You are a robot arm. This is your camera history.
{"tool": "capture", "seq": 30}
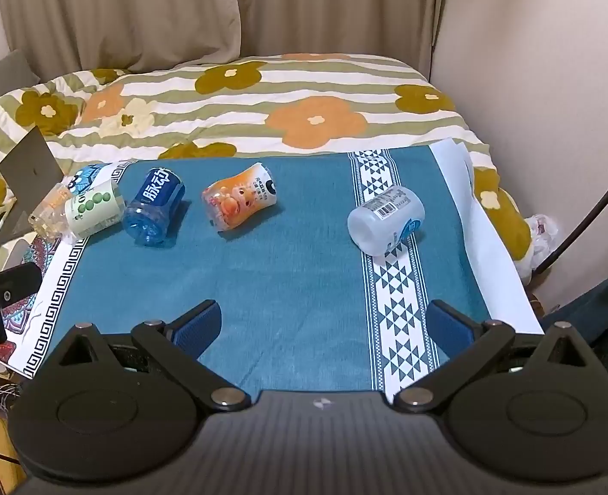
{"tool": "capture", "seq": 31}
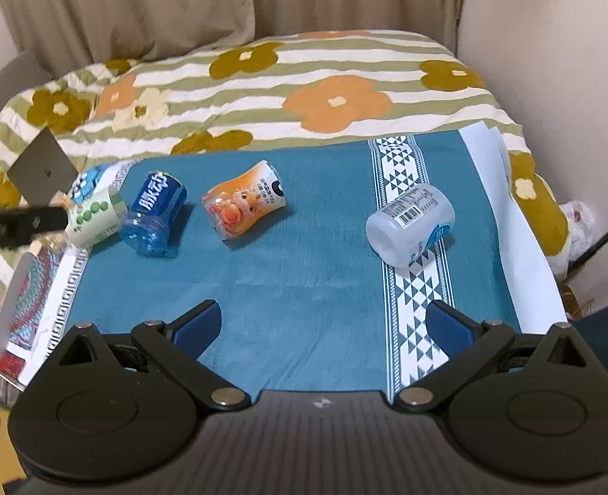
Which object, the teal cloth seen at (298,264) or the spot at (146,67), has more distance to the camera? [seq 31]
the spot at (146,67)

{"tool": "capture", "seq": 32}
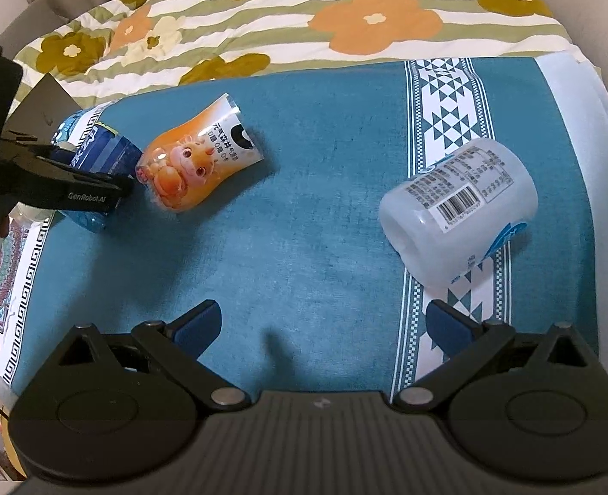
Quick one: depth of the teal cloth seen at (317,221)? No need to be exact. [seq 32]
22 cm

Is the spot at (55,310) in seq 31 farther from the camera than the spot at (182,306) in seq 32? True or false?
true

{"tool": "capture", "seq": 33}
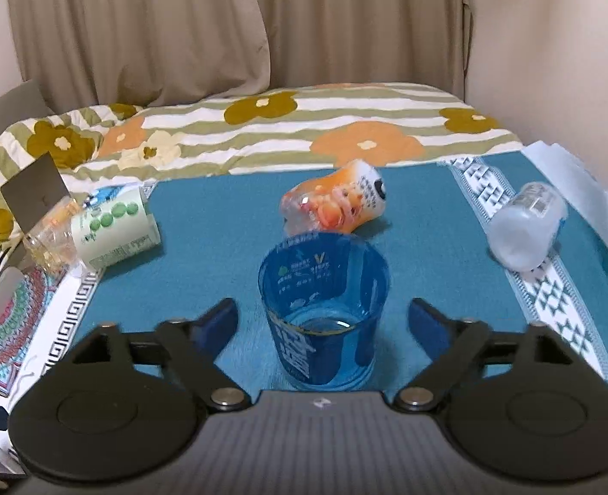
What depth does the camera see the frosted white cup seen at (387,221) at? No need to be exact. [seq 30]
33 cm

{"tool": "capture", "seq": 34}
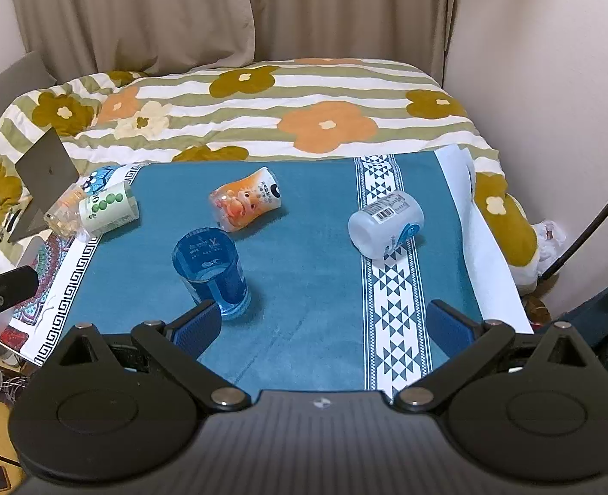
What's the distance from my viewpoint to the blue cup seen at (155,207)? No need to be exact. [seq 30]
36 cm

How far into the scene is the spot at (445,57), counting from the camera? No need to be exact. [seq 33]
118 cm

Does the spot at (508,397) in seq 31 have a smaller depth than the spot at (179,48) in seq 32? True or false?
true

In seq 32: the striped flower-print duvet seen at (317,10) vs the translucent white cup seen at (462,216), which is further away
the striped flower-print duvet

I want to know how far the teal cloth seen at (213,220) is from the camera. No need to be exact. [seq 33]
34 cm

